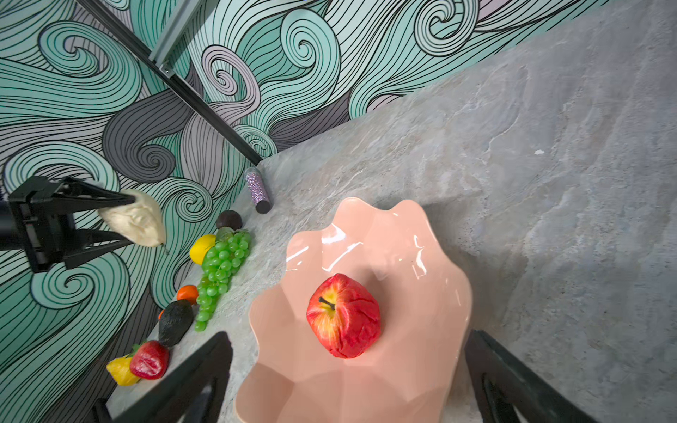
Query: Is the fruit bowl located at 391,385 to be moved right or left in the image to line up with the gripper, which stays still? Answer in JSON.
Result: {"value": "left"}
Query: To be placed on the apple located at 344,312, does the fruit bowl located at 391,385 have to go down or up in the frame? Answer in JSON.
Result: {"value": "up"}
